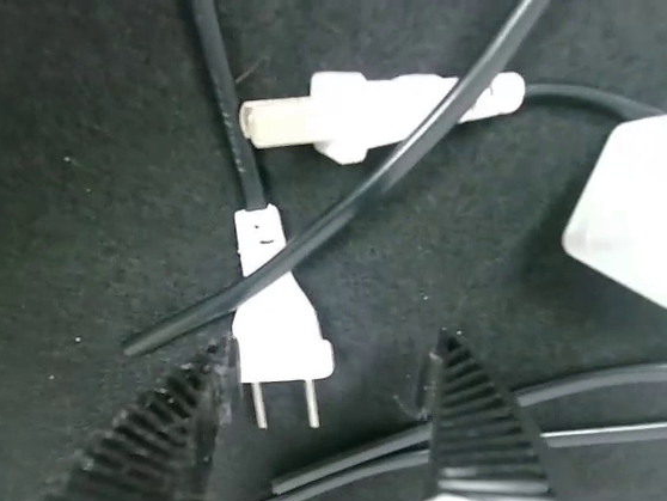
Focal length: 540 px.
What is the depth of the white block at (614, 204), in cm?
10.9
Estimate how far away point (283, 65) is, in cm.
10.3
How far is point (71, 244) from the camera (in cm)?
11.6
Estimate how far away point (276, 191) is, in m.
0.113
